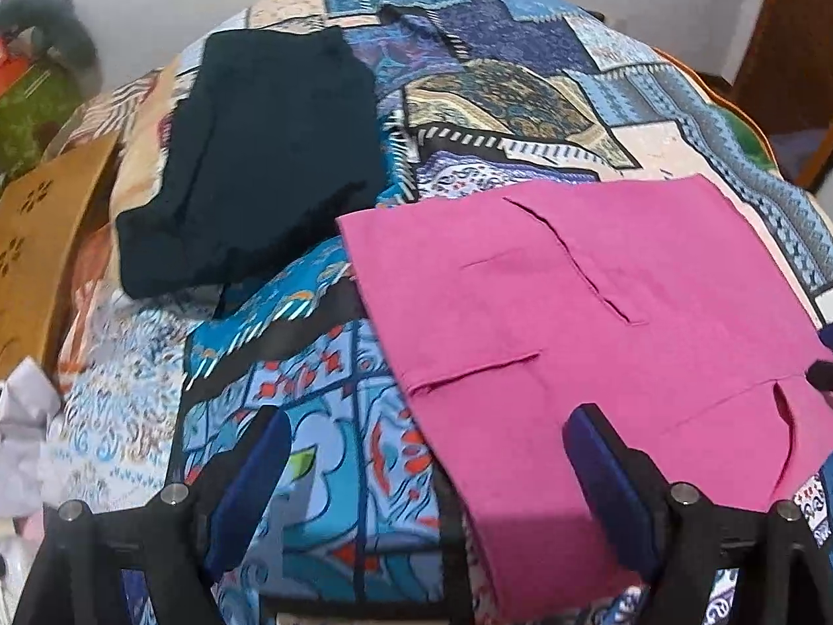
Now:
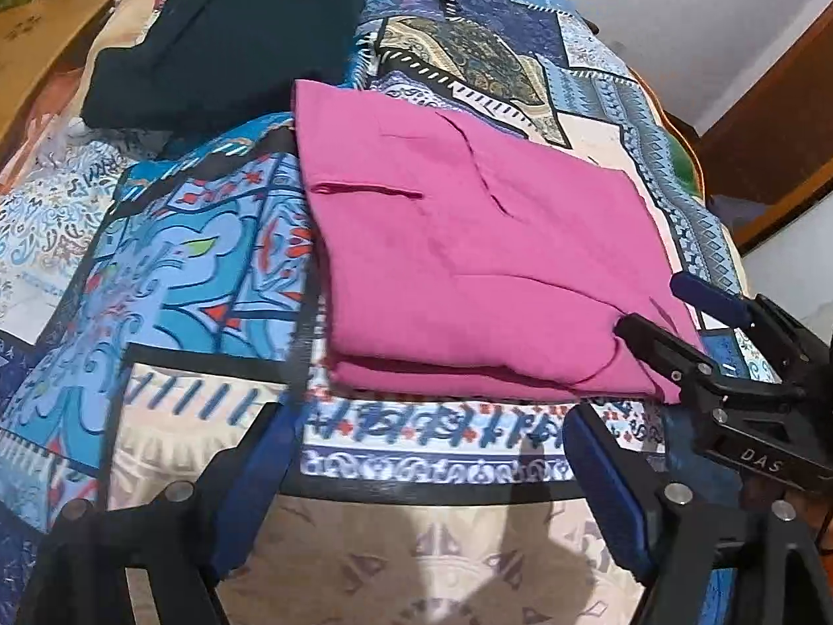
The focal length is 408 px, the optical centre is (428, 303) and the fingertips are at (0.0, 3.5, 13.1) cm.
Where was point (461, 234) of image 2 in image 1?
[594, 391]
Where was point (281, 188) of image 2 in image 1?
[371, 376]
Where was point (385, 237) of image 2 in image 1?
[515, 442]
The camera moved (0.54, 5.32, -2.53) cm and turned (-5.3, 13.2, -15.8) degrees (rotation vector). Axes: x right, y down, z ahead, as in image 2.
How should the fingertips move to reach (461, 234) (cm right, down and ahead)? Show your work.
In image 1: (594, 391)
Lens distortion: small
With the camera's turn undone = (594, 391) rotated by (5.3, -13.2, 15.8) degrees = (469, 375)
Disparity in y = 375 − 234 = 141 px
Pixels from centre = 375 − 303 = 72 px
Depth = (focal length × move down − pixels from centre × move ahead) / disparity = (408 × 5.32 − 72 × (-2.53)) / 141 = (2170.56 − (-182.16)) / 141 = 2352.72 / 141 = 16.7 cm
Right of the camera = (x − centre x) × depth / focal length = (461 − 428) × 16.7 / 408 = 1.4 cm
Down from the camera = (y − centre y) × depth / focal length = (234 − 303) × 16.7 / 408 = -2.8 cm
Offset = (right, down, depth) − fingertips = (1.4, -2.8, 16.7) − (0.0, 3.5, 13.1) = (1.4, -6.3, 3.6) cm
Would the fingertips close on that exact spot? no
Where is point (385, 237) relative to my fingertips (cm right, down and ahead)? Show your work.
In image 1: (515, 442)
Lens distortion: small
With the camera's turn undone = (515, 442) rotated by (5.3, -13.2, 15.8) degrees = (386, 405)
Disparity in y = 405 − 237 = 168 px
Pixels from centre = 405 − 303 = 102 px
Depth = (focal length × move down − pixels from centre × move ahead) / disparity = (408 × 5.32 − 102 × (-2.53)) / 168 = (2170.56 − (-258.06)) / 168 = 2428.62 / 168 = 14.5 cm
Right of the camera = (x − centre x) × depth / focal length = (385 − 428) × 14.5 / 408 = -1.5 cm
Down from the camera = (y − centre y) × depth / focal length = (237 − 303) × 14.5 / 408 = -2.3 cm
Offset = (right, down, depth) − fingertips = (-1.5, -2.3, 14.5) − (0.0, 3.5, 13.1) = (-1.5, -5.8, 1.4) cm
Would the fingertips close on that exact spot? no
